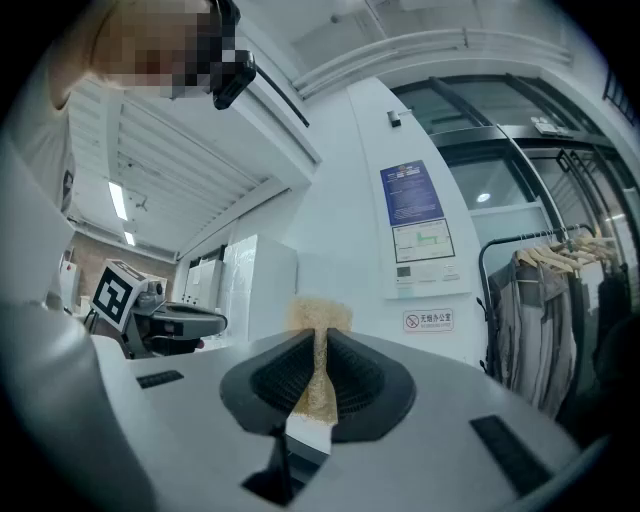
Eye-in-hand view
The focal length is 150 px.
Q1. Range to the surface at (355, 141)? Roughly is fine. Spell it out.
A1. one hundred twenty-four centimetres

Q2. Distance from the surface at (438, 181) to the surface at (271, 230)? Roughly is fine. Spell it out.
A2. one hundred forty-three centimetres

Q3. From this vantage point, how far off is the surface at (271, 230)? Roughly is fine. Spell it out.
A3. one hundred forty-six centimetres

